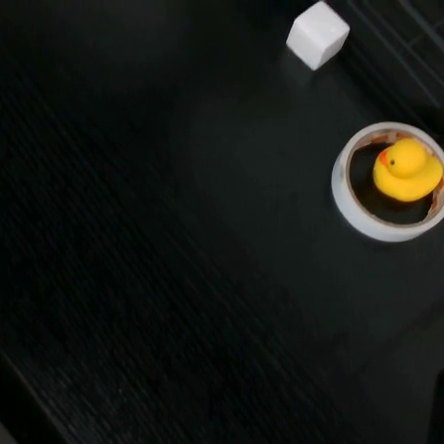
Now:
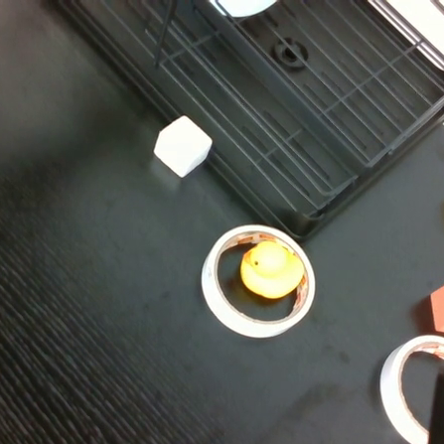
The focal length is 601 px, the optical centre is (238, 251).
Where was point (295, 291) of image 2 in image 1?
[431, 195]
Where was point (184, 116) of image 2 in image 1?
[321, 2]
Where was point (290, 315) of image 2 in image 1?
[424, 220]
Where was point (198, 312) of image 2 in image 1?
[326, 213]
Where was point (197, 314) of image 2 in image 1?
[325, 215]
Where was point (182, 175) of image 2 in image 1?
[314, 68]
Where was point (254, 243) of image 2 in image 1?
[389, 143]
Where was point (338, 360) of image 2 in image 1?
out of view
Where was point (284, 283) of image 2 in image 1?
[420, 186]
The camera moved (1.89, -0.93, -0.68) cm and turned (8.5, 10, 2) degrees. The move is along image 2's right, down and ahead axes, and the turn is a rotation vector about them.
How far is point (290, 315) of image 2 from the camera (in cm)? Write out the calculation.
Same point in image 1: (424, 220)
Lens distortion: small
Without the rotation = (424, 220) rotated by (-8.5, -10, -2) degrees = (314, 305)
Shift in x = 314 - 290 = 24 px
Pixels from centre = 314 - 238 = 76 px
Depth = (focal length · move right - pixels from centre · move ahead) / shift = (601 · 1.89 - 76 · (-0.68)) / 24 = (1135.89 - (-51.68)) / 24 = 1187.57 / 24 = 49.5 cm
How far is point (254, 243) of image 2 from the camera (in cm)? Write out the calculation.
Same point in image 1: (389, 143)
Lens distortion: small
Without the rotation = (389, 143) rotated by (-8.5, -10, -2) degrees = (277, 232)
Shift in x = 277 - 254 = 23 px
Pixels from centre = 277 - 238 = 39 px
Depth = (focal length · move right - pixels from centre · move ahead) / shift = (601 · 1.89 - 39 · (-0.68)) / 23 = (1135.89 - (-26.52)) / 23 = 1162.41 / 23 = 50.5 cm
